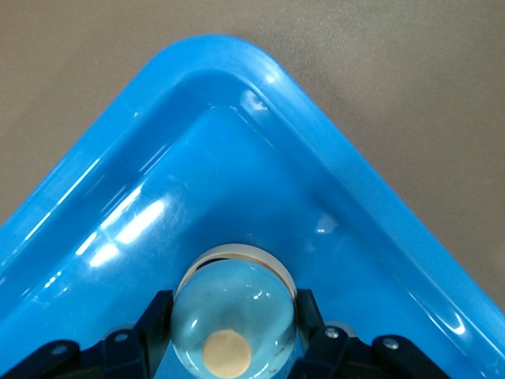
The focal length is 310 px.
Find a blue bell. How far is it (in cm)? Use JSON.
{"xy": [235, 317], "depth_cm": 11.9}
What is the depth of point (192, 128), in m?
0.145
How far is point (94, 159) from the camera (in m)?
0.119
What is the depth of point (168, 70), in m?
0.113
